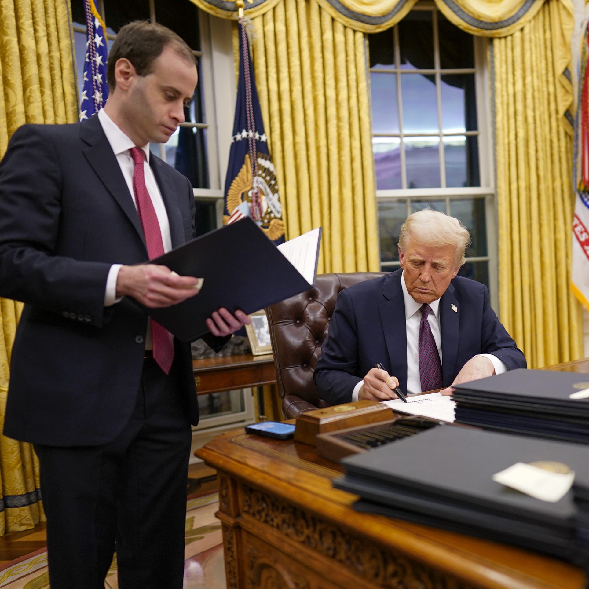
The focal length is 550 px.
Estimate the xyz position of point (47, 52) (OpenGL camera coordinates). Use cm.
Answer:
(-123, 120, -271)

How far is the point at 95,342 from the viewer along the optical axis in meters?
1.22

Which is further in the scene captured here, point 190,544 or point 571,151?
point 571,151

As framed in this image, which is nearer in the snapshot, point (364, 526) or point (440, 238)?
point (364, 526)

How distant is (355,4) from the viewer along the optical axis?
3502 mm

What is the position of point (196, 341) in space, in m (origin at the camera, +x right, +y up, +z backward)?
(-0.58, -0.28, -3.22)

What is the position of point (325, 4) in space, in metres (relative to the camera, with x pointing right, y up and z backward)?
(0.20, 1.86, -3.48)

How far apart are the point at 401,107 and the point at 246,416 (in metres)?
2.51

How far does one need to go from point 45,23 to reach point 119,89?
185 centimetres

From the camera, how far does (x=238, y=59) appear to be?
3395 millimetres

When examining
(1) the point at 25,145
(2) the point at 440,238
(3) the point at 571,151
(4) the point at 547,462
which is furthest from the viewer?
(3) the point at 571,151

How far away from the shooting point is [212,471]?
3352 millimetres

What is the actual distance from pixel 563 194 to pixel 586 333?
1.04 meters

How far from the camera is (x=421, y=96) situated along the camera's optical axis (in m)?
4.09

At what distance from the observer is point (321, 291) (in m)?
2.34

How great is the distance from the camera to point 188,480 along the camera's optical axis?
3.15 meters

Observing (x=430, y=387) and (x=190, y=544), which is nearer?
(x=430, y=387)

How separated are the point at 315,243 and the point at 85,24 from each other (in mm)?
2576

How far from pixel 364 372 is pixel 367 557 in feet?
3.63

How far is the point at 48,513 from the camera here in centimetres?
122

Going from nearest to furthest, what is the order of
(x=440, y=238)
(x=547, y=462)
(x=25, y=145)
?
(x=547, y=462) < (x=25, y=145) < (x=440, y=238)

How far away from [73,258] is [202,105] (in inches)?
107

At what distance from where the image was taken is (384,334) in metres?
1.84
